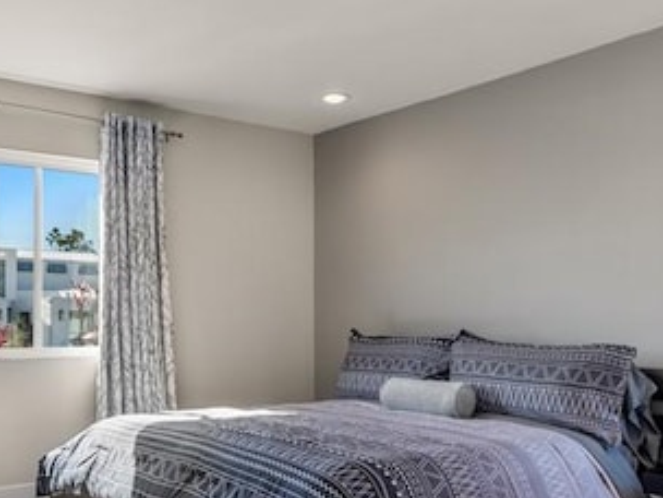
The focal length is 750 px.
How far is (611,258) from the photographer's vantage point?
380cm

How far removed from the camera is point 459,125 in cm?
459

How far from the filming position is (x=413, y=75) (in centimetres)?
430

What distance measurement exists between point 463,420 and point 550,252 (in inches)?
45.3

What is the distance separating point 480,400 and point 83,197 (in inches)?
101

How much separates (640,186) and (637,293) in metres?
0.50

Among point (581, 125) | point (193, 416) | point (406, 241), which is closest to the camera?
point (193, 416)

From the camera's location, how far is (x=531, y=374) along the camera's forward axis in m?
3.53

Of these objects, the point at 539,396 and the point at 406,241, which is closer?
the point at 539,396

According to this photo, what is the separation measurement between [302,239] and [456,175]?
1319mm

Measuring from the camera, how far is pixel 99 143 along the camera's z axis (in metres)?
4.39

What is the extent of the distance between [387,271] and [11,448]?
2.54 m

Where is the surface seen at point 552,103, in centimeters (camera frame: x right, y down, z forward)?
(112, -74, 412)

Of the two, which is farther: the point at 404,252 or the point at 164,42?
the point at 404,252

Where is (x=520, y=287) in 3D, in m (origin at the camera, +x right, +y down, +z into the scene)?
(0.99, 0.21, 4.17)

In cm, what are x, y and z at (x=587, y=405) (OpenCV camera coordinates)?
(106, 66, 329)

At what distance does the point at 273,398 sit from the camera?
514 cm

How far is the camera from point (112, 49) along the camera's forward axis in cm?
369

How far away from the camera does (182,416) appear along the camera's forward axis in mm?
3369

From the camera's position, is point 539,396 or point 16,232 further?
point 16,232

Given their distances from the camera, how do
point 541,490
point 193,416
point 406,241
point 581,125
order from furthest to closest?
point 406,241, point 581,125, point 193,416, point 541,490

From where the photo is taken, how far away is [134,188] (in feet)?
14.5

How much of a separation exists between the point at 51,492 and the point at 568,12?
324 centimetres
